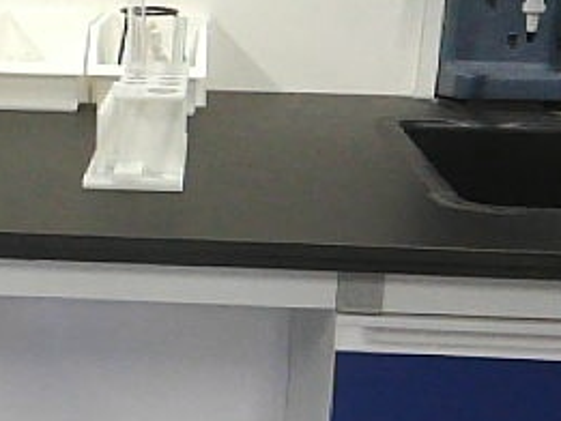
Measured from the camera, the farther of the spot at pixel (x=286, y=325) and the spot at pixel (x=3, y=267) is the spot at pixel (x=286, y=325).
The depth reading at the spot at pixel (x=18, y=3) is 5 ft.
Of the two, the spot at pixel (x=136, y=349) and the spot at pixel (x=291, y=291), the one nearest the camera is the spot at pixel (x=291, y=291).
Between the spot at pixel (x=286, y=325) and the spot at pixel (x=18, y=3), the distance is 2 ft.
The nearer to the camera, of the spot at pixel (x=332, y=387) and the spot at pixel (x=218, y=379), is the spot at pixel (x=332, y=387).
